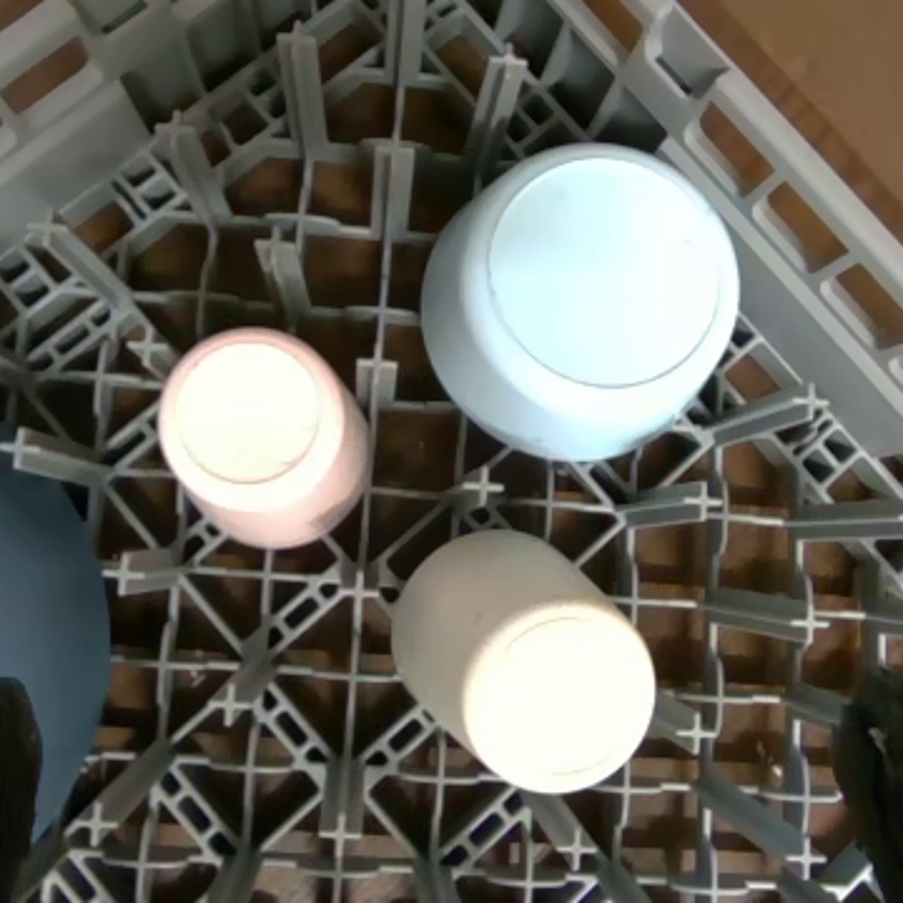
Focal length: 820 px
### Width of the white cup near [517, 650] please.
5.8 cm.

